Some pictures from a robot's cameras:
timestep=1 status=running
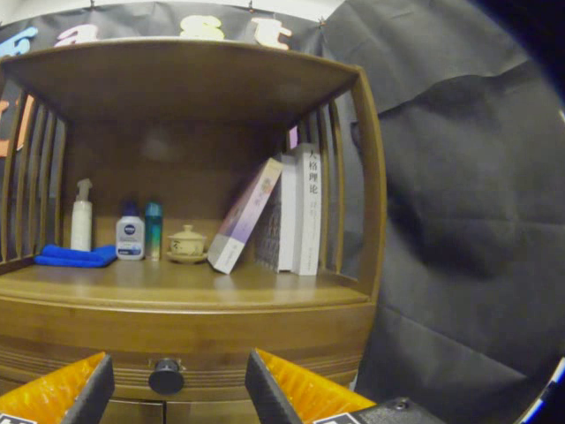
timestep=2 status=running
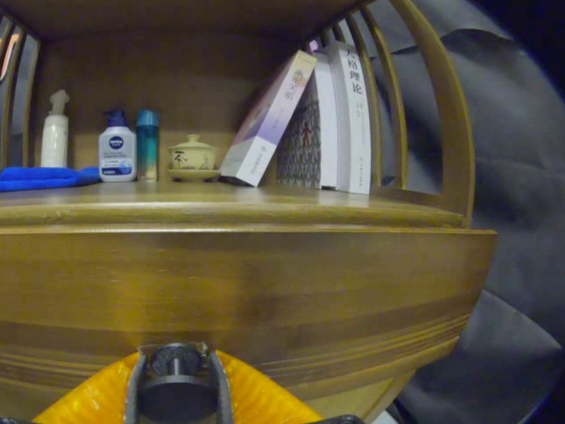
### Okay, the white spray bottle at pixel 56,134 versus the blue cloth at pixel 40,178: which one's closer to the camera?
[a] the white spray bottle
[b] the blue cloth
[b] the blue cloth

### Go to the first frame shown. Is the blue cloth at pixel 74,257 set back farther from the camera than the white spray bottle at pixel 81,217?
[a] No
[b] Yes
[a] No

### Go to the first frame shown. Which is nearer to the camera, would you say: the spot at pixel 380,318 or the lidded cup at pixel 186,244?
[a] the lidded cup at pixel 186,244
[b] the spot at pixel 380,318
[a] the lidded cup at pixel 186,244

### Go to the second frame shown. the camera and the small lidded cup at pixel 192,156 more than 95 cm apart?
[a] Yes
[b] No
[b] No

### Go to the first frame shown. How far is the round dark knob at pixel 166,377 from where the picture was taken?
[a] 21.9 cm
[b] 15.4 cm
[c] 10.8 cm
[a] 21.9 cm

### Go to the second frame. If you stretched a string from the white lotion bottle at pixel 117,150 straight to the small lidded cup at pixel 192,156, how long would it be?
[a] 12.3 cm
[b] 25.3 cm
[a] 12.3 cm

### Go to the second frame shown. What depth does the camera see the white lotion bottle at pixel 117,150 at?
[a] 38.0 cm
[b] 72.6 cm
[a] 38.0 cm

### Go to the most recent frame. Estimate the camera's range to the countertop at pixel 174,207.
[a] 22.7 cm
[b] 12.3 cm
[b] 12.3 cm

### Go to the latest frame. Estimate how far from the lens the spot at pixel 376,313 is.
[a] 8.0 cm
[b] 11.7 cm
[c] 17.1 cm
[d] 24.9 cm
[c] 17.1 cm

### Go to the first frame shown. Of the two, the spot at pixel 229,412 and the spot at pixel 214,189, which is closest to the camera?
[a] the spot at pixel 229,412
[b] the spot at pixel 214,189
[a] the spot at pixel 229,412

